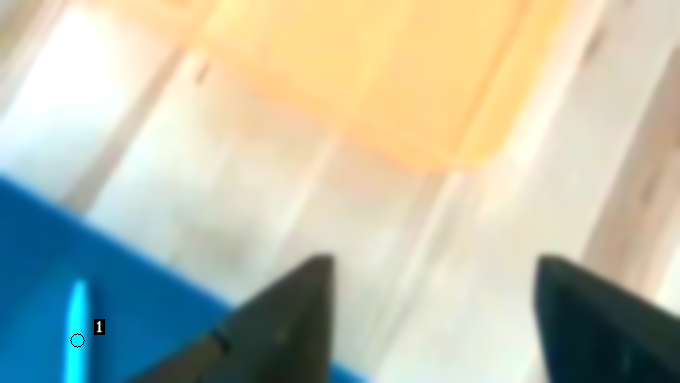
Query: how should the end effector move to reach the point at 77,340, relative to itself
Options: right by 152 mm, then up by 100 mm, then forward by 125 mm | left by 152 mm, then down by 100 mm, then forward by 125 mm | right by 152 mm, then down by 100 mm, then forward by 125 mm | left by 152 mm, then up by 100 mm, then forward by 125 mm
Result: left by 152 mm, then down by 100 mm, then forward by 125 mm
